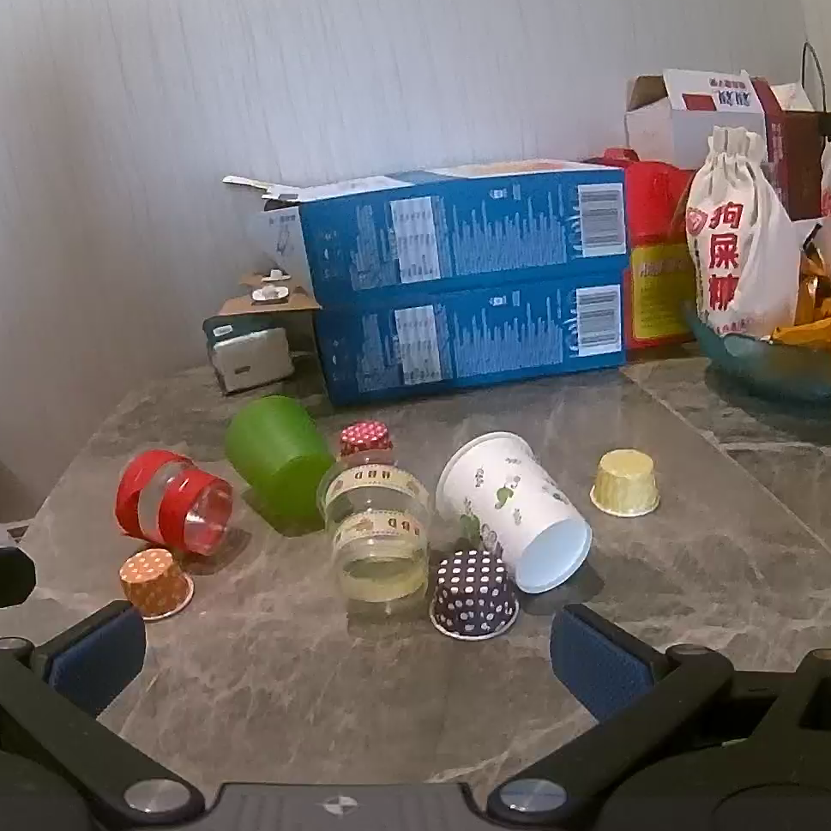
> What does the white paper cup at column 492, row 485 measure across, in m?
Edge to edge, the white paper cup at column 492, row 485 spans 0.051 metres.
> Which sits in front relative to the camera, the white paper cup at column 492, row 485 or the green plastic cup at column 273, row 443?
Measured from the camera, the closer of the white paper cup at column 492, row 485 and the green plastic cup at column 273, row 443 is the white paper cup.
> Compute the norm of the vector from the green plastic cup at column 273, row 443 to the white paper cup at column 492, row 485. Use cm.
The distance from the green plastic cup at column 273, row 443 to the white paper cup at column 492, row 485 is 16.5 centimetres.
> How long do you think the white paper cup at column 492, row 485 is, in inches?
Measured end to end, the white paper cup at column 492, row 485 is approximately 3.8 inches.
